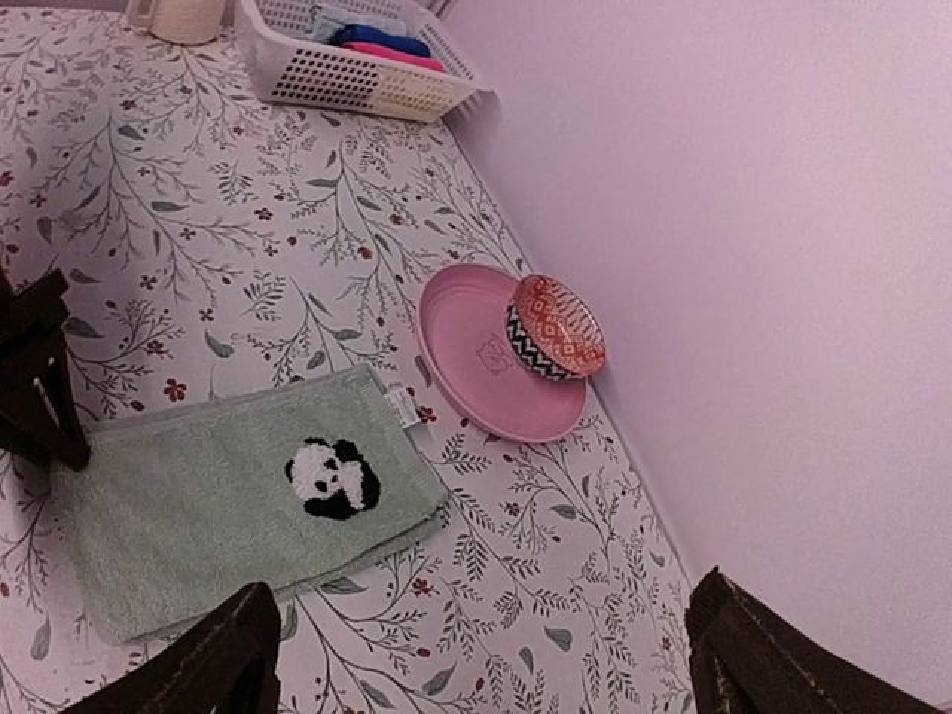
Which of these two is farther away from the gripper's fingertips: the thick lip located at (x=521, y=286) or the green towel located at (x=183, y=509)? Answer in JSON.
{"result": "thick lip"}

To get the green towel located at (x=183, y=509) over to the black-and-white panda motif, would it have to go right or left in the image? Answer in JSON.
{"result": "right"}

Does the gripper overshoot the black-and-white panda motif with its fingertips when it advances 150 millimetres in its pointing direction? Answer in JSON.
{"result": false}

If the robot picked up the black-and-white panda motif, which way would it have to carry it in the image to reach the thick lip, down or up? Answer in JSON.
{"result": "up"}

